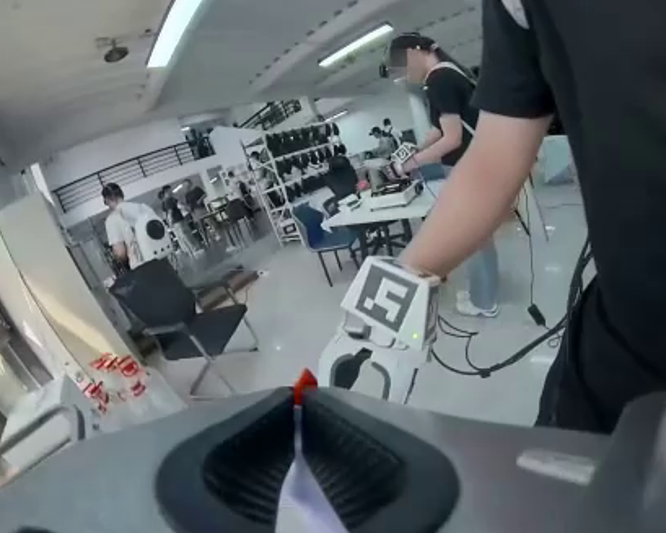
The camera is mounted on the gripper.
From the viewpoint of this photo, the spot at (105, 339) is 1.44 metres away.
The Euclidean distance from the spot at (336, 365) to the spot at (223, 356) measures 1.95 metres.
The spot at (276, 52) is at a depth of 2.87 metres.
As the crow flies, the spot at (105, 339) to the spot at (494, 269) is 2.88 metres.
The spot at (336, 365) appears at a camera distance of 0.28 metres.
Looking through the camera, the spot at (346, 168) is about 2.62 metres away.
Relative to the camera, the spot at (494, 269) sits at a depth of 1.44 metres.
